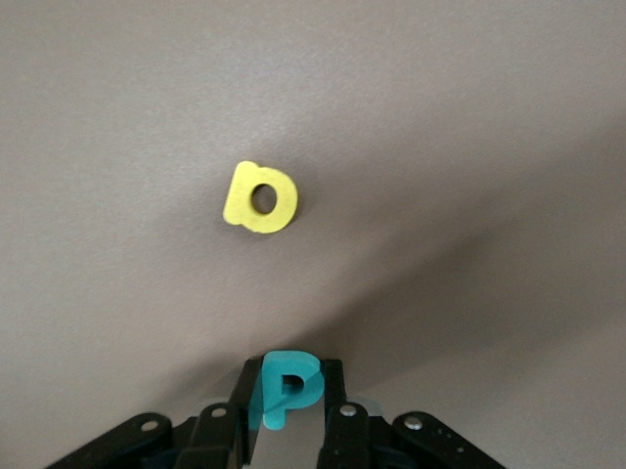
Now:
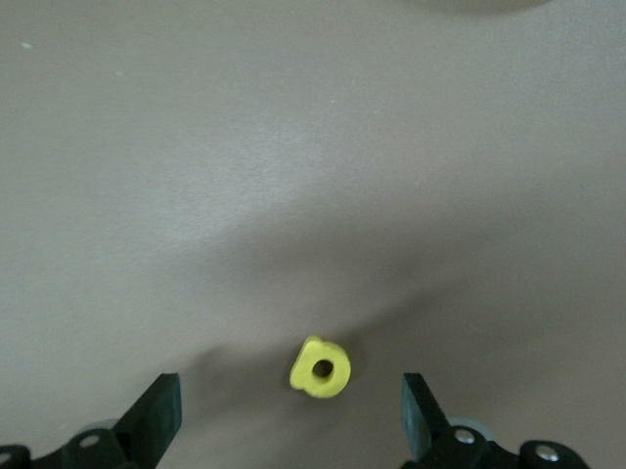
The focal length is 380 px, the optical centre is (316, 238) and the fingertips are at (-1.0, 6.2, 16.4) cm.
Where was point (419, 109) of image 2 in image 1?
out of view
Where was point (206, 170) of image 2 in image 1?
out of view
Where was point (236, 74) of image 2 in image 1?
out of view
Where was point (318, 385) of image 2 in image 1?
[258, 218]
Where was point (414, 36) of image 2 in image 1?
out of view
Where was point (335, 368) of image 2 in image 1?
[278, 195]
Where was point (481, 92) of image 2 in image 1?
out of view
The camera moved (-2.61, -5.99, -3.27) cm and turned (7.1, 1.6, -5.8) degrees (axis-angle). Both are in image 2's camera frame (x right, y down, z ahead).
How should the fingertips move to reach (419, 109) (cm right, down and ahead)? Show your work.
Same point in image 1: out of view, so can't triangulate
Depth by eye ~ 17.5 cm
Right of the camera = (x - centre x) * depth / focal length = (419 - 316) * 17.5 / 380 = 4.7 cm
Down from the camera = (y - centre y) * depth / focal length = (109 - 238) * 17.5 / 380 = -5.9 cm
From the fingertips = (right, down, depth) - fingertips = (4.7, -5.9, 17.5) - (-1.0, 6.2, 16.4) = (5.7, -12.1, 1.1) cm
Between the fingers? no
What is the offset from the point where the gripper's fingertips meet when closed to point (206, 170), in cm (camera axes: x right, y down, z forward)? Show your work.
Same point in image 1: out of view, so can't triangulate
Depth by eye ~ 17.4 cm
Right of the camera = (x - centre x) * depth / focal length = (206 - 316) * 17.4 / 380 = -5.0 cm
Down from the camera = (y - centre y) * depth / focal length = (170 - 238) * 17.4 / 380 = -3.1 cm
From the fingertips = (right, down, depth) - fingertips = (-5.0, -3.1, 17.4) - (-1.0, 6.2, 16.4) = (-4.0, -9.3, 1.0) cm
Between the fingers? no
